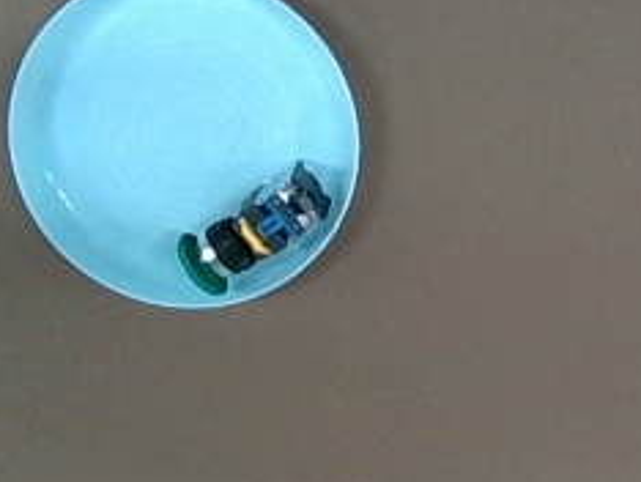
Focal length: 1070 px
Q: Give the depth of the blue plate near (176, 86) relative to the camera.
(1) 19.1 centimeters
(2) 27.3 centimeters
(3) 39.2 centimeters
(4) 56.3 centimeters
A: 4
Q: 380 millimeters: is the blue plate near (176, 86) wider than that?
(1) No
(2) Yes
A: 1
